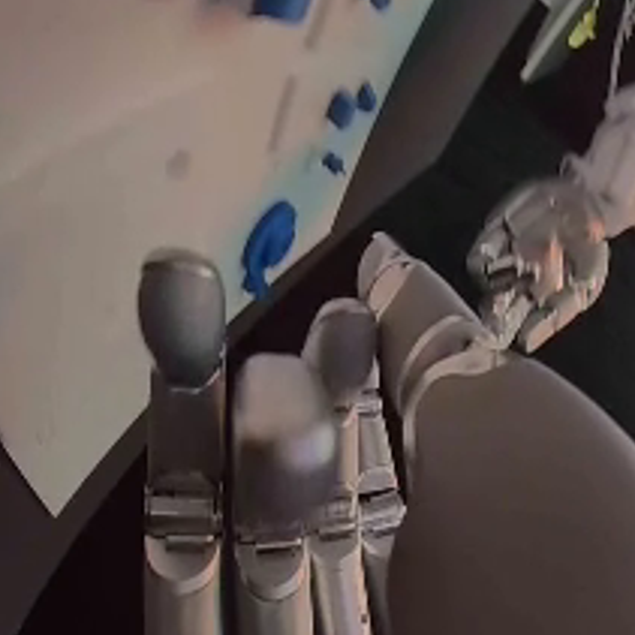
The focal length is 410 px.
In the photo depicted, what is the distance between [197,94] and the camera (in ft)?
0.664

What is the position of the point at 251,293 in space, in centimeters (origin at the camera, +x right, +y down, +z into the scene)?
(-6.4, -1.9, 40.0)

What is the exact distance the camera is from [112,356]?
0.267 metres

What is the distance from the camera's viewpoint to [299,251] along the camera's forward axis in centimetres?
48.4

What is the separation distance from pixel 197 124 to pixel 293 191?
0.530 ft

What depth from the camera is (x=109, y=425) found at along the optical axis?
0.307m

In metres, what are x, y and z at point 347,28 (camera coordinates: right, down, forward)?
(0.011, -0.157, 0.259)

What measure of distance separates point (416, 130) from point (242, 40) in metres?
0.448

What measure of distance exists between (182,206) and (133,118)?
7.3 centimetres

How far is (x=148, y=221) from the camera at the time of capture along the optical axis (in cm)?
22.9

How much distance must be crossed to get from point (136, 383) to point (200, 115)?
0.178m

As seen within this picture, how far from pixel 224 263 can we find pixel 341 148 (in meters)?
0.147

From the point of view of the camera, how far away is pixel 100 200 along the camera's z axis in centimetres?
18.8

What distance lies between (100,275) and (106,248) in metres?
0.014

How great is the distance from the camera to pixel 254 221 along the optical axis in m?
0.343

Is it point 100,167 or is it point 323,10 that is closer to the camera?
point 100,167

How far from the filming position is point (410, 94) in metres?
0.466

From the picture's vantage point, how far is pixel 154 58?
167 mm

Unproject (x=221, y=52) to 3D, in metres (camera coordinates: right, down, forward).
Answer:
(-0.053, -0.106, 0.197)
